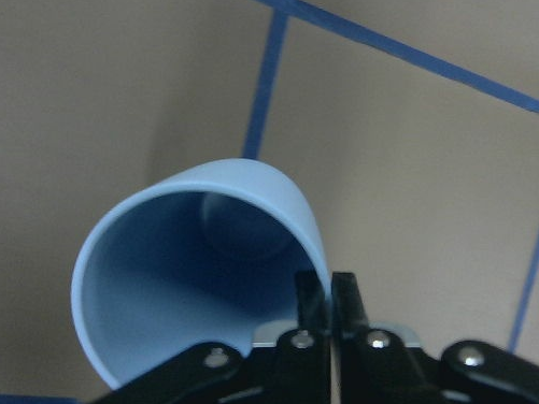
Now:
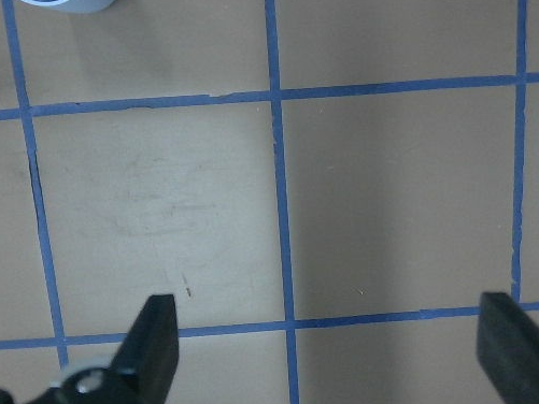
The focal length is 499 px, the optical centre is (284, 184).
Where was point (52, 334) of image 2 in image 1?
out of view
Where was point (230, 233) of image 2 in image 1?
out of view
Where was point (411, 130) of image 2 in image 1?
out of view
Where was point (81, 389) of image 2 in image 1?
on the gripper
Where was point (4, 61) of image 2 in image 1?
out of view
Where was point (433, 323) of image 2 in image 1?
out of view
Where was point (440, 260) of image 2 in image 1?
out of view
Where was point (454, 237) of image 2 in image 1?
out of view
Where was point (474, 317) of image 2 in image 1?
out of view
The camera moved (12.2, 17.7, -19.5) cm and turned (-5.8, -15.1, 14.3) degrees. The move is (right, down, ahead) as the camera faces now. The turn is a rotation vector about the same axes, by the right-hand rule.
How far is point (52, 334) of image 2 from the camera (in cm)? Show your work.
Match in image 1: out of view, so can't triangulate
Depth by eye: about 50.5 cm
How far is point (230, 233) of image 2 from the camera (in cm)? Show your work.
Match in image 1: out of view, so can't triangulate
Depth by eye: about 49.9 cm
